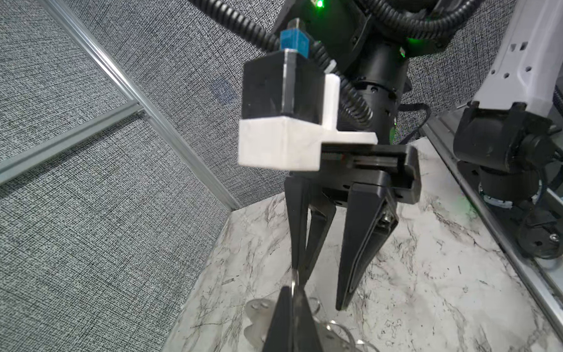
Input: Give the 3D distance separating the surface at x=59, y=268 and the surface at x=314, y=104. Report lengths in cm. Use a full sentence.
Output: A straight line from the surface at x=59, y=268 to the surface at x=314, y=104 would be 65.0 cm long.
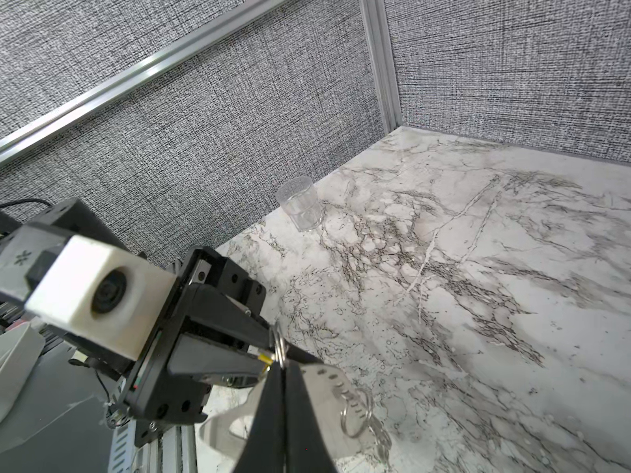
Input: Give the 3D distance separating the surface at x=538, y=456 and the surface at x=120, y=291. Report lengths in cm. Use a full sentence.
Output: A straight line from the surface at x=538, y=456 to the surface at x=120, y=291 would be 34.2 cm long.
